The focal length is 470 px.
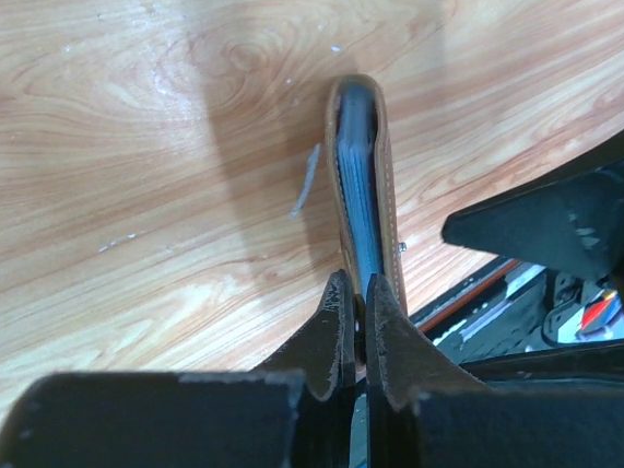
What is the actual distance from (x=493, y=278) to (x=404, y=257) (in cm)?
10.3

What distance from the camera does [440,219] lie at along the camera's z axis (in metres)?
0.266

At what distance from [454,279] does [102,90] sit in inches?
8.76

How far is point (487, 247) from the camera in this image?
19.1 centimetres

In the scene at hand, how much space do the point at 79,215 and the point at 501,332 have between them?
1.004ft

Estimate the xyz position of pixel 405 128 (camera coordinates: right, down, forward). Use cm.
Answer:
(4.7, -5.2, 22.8)

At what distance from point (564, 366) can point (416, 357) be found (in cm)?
5.9

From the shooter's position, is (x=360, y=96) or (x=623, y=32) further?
(x=623, y=32)

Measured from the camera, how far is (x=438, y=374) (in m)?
0.076

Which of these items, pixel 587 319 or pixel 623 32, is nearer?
pixel 623 32

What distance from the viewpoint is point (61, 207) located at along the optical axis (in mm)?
160

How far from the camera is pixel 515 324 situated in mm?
362

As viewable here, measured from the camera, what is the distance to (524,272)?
346 millimetres

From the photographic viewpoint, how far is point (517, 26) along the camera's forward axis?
0.245 meters

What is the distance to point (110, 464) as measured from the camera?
3.2 cm

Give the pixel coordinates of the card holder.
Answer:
(387, 198)

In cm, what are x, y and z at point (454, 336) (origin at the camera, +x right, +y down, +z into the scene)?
(9.9, 7.1, 31.9)

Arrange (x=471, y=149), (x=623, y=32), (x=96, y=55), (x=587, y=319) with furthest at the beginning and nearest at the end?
(x=587, y=319), (x=623, y=32), (x=471, y=149), (x=96, y=55)
